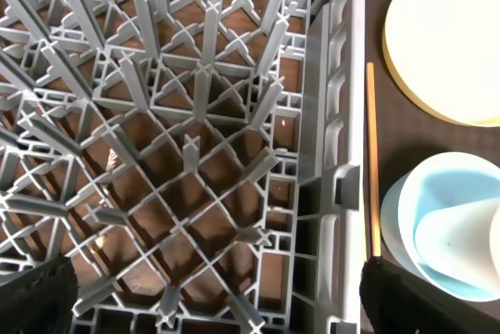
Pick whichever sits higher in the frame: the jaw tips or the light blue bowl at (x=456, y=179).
the light blue bowl at (x=456, y=179)
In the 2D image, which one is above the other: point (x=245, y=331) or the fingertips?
the fingertips
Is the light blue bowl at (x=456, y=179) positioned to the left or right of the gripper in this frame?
right
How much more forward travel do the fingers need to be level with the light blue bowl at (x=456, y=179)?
around 16.6cm
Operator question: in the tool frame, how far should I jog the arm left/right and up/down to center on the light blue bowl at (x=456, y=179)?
right 21.7cm; down 5.6cm
